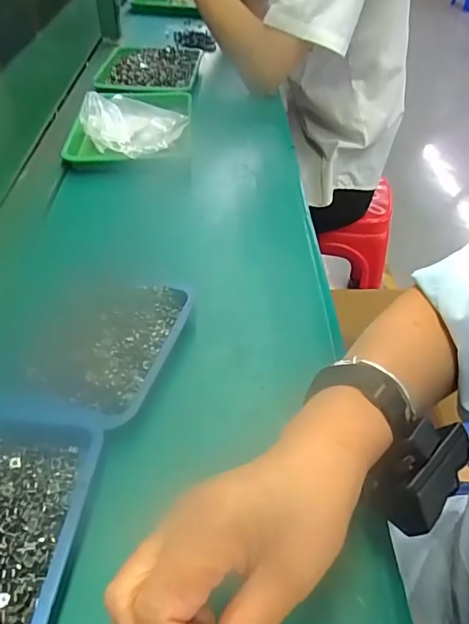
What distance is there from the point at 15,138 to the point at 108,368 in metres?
1.014

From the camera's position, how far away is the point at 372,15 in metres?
0.781

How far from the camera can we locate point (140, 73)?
80.5 centimetres

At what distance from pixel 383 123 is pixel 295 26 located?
0.918 ft

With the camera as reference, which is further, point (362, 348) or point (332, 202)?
point (332, 202)

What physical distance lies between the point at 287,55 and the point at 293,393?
67.1 cm

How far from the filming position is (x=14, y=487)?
0.295 meters

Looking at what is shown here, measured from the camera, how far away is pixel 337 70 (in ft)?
2.814

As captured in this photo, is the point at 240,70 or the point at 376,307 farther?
the point at 376,307

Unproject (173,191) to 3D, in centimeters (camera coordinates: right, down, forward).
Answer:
(-8.0, -15.6, 60.7)

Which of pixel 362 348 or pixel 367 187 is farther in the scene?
pixel 367 187

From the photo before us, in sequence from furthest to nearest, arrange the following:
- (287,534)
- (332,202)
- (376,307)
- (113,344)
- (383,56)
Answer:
(376,307)
(332,202)
(383,56)
(113,344)
(287,534)

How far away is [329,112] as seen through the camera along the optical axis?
0.926 meters

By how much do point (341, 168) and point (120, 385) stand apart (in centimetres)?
77.6

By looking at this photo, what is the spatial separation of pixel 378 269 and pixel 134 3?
93.4cm

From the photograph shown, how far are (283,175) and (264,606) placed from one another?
1.752 ft

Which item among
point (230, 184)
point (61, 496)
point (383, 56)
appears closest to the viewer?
point (61, 496)

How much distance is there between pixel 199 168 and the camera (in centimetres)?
60.7

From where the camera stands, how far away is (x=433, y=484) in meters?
0.250

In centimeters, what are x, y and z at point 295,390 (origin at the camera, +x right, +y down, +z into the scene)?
(4.7, 6.0, 36.1)

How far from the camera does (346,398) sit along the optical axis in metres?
0.259

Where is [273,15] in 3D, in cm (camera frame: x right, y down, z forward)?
(6.0, -46.0, 72.4)

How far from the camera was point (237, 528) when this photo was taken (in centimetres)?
18.2
